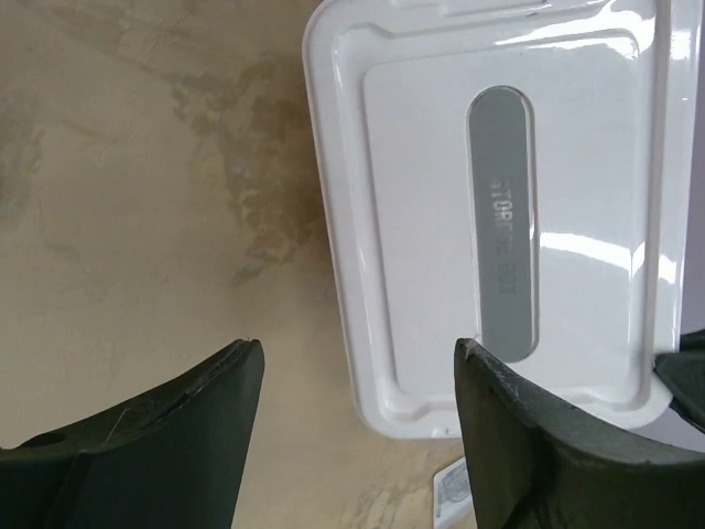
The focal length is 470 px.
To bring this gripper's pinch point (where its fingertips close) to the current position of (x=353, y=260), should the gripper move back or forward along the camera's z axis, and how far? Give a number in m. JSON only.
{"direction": "forward", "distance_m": 0.147}

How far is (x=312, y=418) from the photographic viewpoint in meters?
0.453

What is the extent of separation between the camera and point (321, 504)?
0.462 metres

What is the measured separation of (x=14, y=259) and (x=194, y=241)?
11.3cm

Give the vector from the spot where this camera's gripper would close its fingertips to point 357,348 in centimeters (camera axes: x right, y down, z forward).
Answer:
(0.2, 2.9, 16.3)

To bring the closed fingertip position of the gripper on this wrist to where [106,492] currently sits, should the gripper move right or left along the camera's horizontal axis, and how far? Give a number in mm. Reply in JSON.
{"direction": "left", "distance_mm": 34}

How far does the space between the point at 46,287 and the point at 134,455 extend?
290 millimetres

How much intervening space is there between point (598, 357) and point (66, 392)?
347 millimetres

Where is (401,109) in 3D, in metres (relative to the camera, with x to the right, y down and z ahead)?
(0.028, -0.088, 0.269)

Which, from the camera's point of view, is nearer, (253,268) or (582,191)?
(582,191)

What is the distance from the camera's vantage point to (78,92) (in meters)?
0.321

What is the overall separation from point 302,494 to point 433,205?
12.49 inches

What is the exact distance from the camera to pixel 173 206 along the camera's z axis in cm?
36.3

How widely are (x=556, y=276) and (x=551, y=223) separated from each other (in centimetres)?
3.3

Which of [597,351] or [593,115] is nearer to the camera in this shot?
[593,115]

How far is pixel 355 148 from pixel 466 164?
66 millimetres

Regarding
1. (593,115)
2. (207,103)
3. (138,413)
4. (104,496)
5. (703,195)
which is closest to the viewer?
(104,496)

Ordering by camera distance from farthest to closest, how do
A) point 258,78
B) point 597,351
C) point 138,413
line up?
point 258,78 → point 597,351 → point 138,413

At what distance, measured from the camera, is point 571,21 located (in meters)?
0.242

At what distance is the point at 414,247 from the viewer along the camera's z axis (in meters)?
0.289

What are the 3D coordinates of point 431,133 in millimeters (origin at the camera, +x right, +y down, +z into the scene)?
(45, -75, 269)

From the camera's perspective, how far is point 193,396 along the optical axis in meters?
0.095

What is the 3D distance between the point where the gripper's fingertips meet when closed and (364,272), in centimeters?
14.9

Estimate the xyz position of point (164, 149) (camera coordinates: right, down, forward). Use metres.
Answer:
(-0.138, -0.085, 0.358)

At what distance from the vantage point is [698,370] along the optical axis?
28.6 centimetres

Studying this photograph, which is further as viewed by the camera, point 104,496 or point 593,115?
point 593,115

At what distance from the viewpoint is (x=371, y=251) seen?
0.294 m
